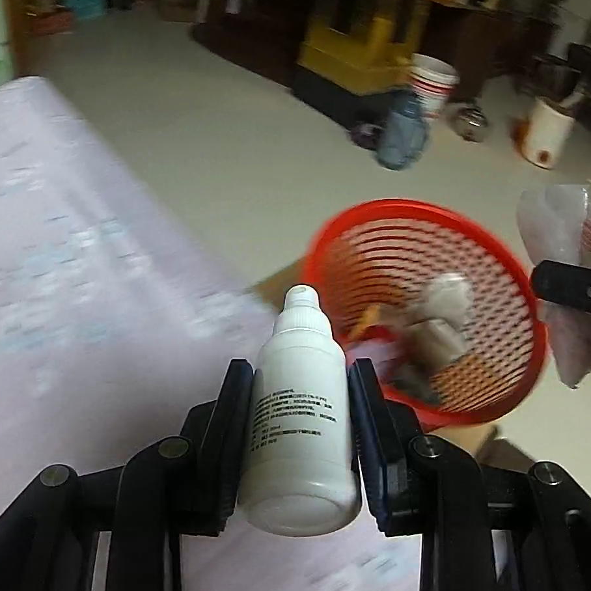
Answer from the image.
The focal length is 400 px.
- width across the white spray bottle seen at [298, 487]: 0.025 m
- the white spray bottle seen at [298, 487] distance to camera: 0.075 m
